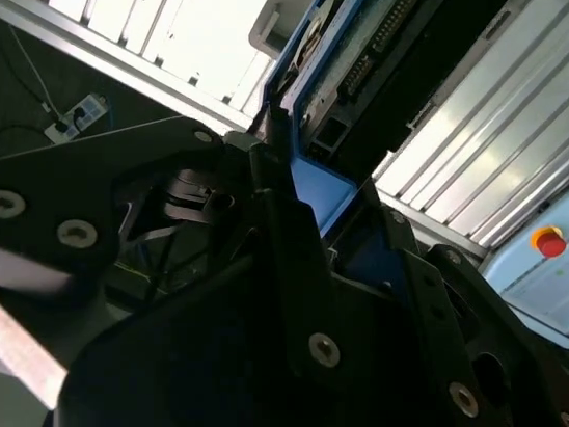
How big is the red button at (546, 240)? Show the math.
True size ≈ 3.8 cm
Opposite edges: (540, 227), (555, 257)
Size in pixels = √((555 − 540)² + (257 − 227)²) = 34 px
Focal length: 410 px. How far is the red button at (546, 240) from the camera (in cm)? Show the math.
Depth = focal length × true size ÷ size in pixels = 410 × 3.8 ÷ 34 = 45.8 cm
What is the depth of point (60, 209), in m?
0.07
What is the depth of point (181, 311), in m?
0.07
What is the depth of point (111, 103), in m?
1.31
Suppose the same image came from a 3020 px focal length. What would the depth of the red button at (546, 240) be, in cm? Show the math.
Depth = focal length × true size ÷ size in pixels = 3020 × 3.8 ÷ 34 = 337.5 cm
